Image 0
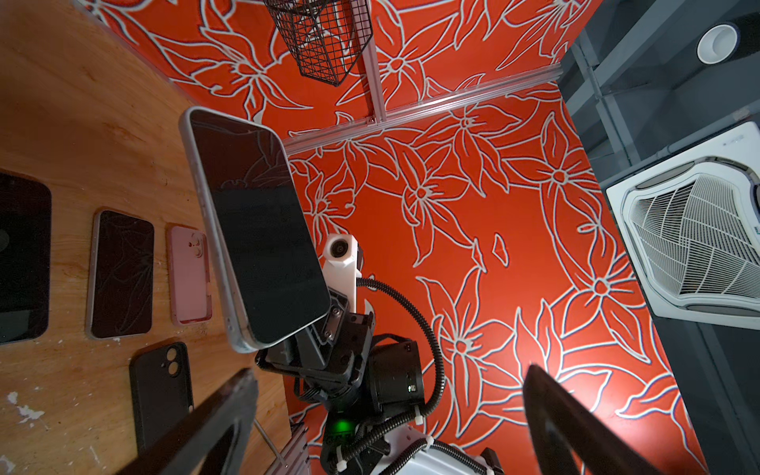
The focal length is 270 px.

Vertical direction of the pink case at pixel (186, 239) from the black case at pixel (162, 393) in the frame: up
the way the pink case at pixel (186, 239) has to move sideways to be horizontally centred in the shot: right.
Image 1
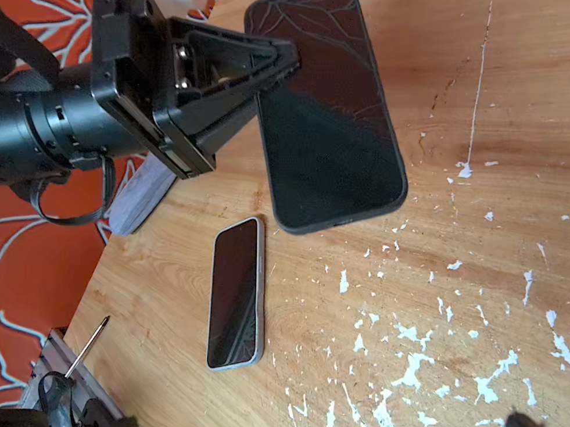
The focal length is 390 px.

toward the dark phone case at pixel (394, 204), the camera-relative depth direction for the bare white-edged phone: closer
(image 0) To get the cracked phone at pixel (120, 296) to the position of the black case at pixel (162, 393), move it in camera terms 3.0 cm to the right, 12.8 cm down and 2.7 cm forward.
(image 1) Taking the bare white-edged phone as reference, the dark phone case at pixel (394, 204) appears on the right side in the photo.
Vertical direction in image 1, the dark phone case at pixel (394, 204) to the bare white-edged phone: down.
